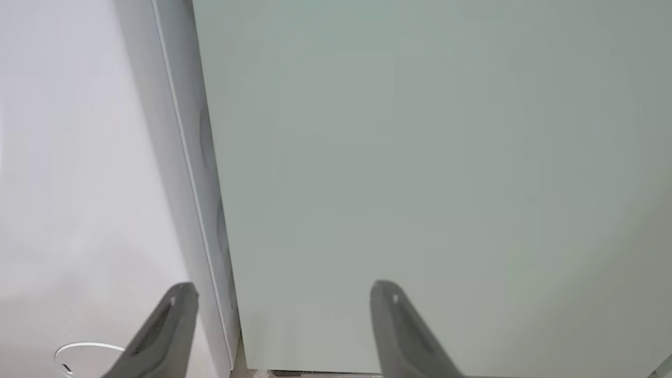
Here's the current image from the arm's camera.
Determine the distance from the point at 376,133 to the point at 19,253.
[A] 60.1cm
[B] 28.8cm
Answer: B
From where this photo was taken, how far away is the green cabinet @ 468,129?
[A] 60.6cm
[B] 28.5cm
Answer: B
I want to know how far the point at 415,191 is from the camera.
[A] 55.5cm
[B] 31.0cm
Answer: B
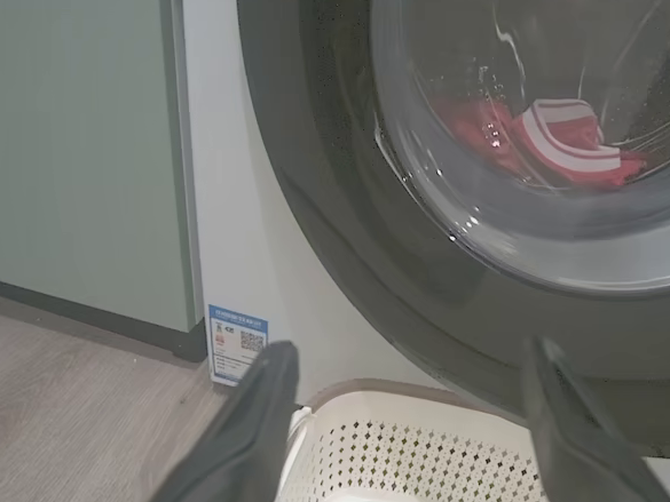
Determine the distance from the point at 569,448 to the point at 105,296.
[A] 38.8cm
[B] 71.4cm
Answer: B
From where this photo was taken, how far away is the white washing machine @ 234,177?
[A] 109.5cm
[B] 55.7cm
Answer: B
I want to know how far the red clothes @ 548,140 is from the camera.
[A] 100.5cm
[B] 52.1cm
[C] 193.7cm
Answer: B
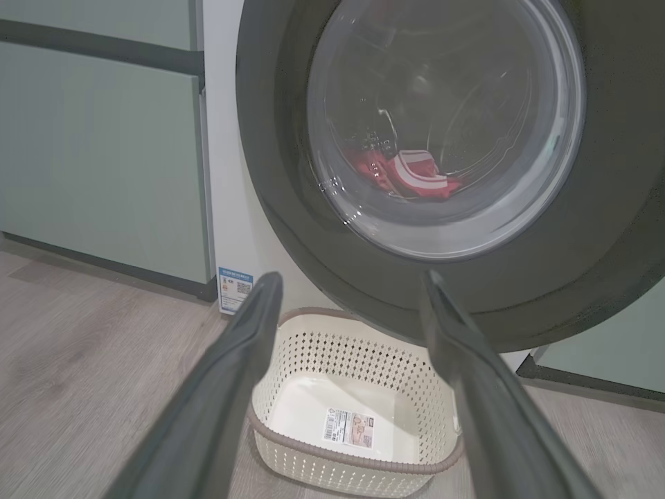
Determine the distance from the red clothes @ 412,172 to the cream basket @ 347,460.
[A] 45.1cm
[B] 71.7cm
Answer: A
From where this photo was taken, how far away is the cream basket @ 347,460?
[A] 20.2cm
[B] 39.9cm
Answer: B
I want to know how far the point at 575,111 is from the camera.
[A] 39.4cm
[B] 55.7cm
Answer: A
